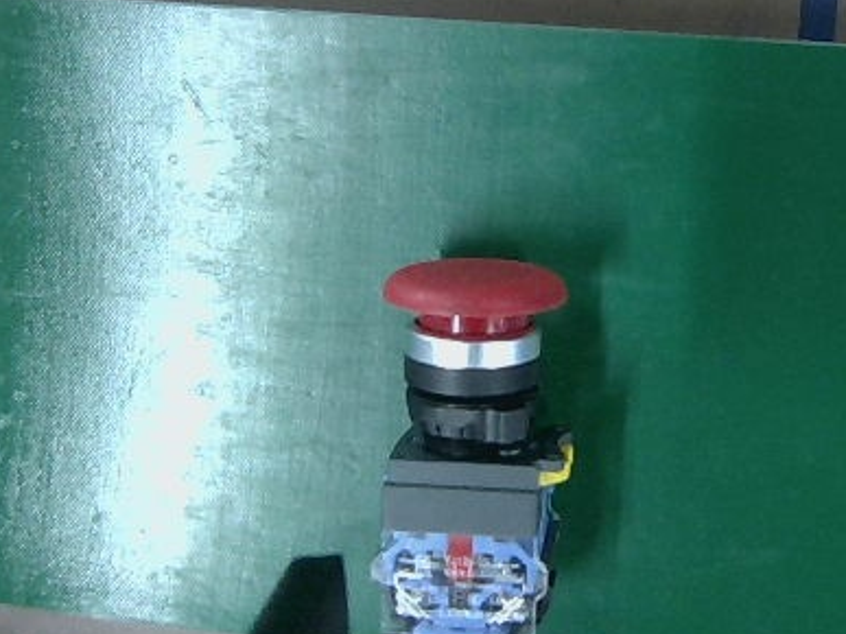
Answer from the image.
What's the physical length of the red cap at 455,296?
A) 3.9 centimeters B) 1.5 centimeters C) 2.5 centimeters D) 1.0 centimeters
A
distance camera the red cap at 455,296
A) 9.7 centimeters B) 21.2 centimeters
B
